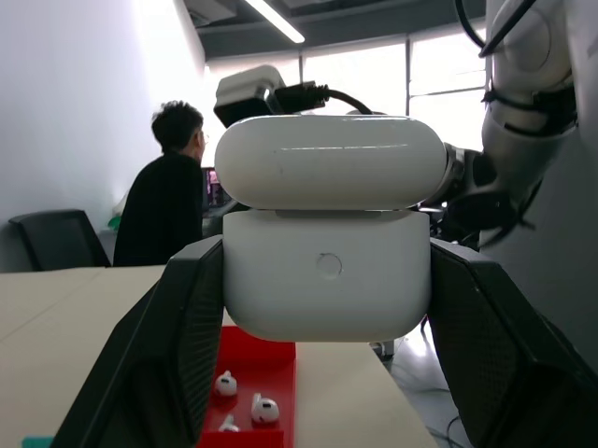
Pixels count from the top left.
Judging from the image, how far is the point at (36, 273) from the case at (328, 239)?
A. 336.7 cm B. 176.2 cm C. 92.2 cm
C. 92.2 cm

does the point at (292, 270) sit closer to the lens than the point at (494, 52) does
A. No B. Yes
B. Yes

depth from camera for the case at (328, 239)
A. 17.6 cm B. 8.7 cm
B. 8.7 cm

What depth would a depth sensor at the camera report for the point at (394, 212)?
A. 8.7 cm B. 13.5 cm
A. 8.7 cm

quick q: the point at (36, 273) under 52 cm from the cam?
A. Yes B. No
B. No

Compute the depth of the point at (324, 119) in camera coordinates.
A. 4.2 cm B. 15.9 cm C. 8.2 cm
C. 8.2 cm

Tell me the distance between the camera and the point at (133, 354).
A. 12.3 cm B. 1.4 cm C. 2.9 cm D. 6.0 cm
D. 6.0 cm

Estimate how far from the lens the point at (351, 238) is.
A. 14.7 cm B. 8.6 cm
B. 8.6 cm

